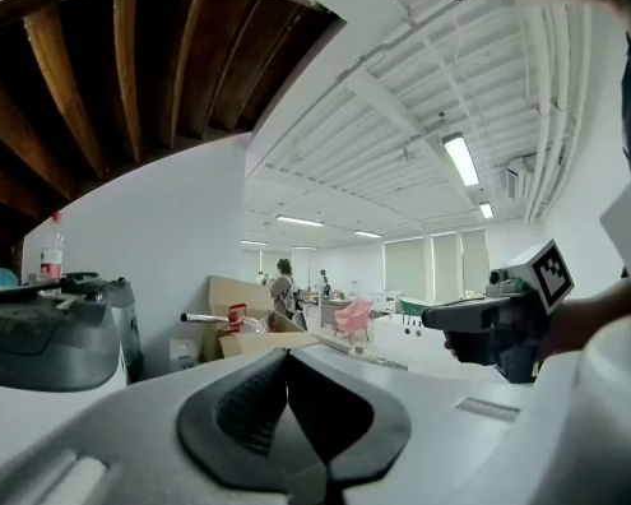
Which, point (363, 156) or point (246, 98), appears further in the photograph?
point (363, 156)

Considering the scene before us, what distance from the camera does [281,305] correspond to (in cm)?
276.9

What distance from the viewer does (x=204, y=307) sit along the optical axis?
54.59 inches

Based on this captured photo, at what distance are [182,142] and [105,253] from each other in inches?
41.73

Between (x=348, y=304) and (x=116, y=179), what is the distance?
4816 mm

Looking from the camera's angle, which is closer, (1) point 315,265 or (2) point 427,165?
(2) point 427,165

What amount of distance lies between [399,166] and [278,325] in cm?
263.8

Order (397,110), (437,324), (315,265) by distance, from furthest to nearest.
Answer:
(315,265)
(397,110)
(437,324)

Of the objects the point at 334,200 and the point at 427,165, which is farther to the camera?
the point at 334,200

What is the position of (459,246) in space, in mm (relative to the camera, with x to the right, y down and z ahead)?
(4191, -172, 5080)

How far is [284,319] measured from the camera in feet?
4.713

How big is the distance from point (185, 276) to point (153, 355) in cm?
69.9

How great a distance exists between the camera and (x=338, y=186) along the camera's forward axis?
10.904 feet

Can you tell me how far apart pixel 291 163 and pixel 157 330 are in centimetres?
248.8

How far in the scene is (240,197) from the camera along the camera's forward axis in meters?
1.662

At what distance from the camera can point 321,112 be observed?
5.341 ft

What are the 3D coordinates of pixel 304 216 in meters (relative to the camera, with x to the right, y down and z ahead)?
(-0.274, -0.904, 4.728)

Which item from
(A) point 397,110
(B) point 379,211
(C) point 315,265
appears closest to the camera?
(A) point 397,110

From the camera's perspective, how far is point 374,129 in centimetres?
187.8

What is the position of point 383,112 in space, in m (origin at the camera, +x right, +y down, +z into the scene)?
(0.594, -1.151, 1.394)

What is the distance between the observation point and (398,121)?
1.483 meters

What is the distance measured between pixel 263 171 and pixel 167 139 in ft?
4.999

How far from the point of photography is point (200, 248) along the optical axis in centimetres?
139.0
